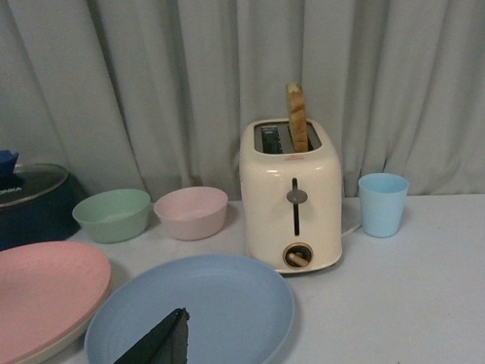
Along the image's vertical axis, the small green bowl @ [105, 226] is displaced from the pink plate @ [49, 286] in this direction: up.
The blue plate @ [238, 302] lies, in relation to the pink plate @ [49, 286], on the right side of it in the image.
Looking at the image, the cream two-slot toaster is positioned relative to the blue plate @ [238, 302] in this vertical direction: up.
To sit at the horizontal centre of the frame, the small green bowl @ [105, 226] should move right.
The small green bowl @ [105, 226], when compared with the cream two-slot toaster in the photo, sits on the left.
